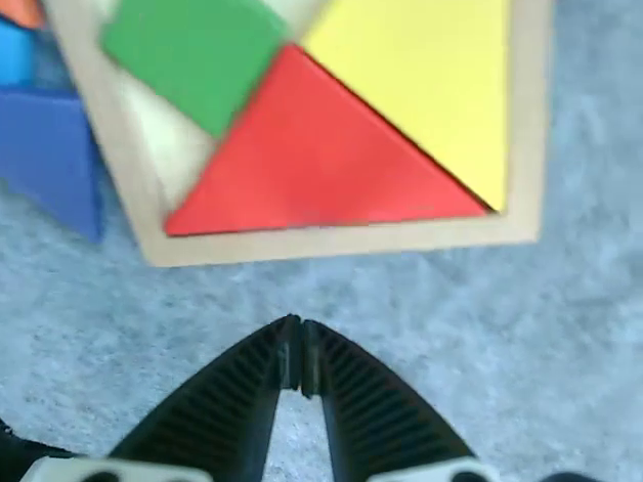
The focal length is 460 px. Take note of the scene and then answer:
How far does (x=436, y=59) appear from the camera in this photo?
0.370 ft

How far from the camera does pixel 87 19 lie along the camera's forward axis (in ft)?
0.385

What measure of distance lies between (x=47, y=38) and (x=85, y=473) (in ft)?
0.375

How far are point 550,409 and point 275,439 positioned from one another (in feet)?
0.362

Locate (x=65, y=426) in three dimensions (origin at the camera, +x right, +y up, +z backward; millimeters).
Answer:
(-111, -81, -203)

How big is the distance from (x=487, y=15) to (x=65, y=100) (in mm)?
108

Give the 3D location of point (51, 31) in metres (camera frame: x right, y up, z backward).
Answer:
(-0.073, 0.057, -0.127)

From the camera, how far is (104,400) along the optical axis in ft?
0.635

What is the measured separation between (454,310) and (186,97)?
108mm

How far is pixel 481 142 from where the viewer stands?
121mm

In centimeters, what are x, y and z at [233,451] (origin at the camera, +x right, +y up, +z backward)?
(-1.5, -3.7, -8.2)

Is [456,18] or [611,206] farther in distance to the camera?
[611,206]

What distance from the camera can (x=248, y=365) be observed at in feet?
0.338

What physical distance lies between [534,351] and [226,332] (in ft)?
0.365

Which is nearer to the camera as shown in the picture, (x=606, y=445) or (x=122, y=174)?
(x=122, y=174)

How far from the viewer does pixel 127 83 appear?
125 millimetres

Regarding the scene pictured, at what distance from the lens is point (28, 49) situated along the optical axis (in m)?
0.125

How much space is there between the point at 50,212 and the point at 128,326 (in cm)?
5.3

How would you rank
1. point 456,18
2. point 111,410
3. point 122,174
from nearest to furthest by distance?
point 456,18, point 122,174, point 111,410

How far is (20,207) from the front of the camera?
0.154 metres

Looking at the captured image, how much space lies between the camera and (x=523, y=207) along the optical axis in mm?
129

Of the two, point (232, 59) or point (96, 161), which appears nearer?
point (232, 59)

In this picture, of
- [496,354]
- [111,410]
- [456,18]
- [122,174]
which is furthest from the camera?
[111,410]
